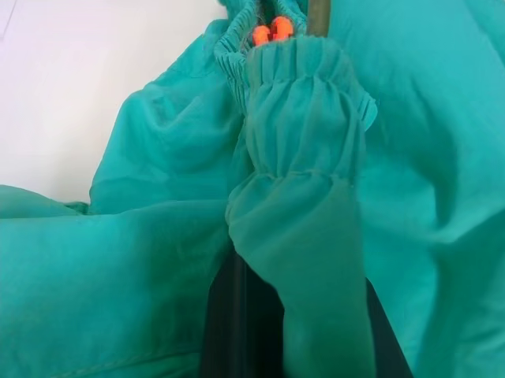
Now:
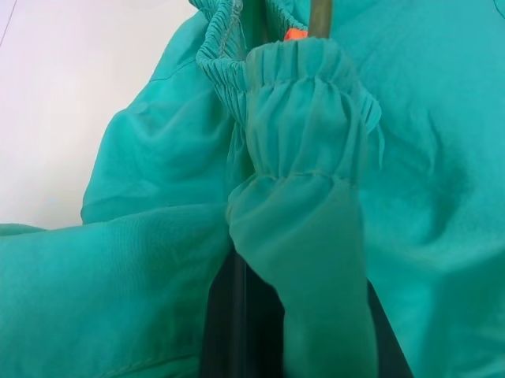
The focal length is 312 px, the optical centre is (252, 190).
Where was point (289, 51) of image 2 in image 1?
moved
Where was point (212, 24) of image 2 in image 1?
moved
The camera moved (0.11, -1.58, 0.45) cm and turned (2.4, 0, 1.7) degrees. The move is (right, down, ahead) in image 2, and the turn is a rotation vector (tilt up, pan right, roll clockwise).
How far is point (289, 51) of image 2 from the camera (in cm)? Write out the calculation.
Match in image 1: it moved, so can't triangulate
Depth ≈ 6.5 cm
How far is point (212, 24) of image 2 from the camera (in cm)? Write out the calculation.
Match in image 1: it moved, so can't triangulate
Depth ≈ 10.8 cm
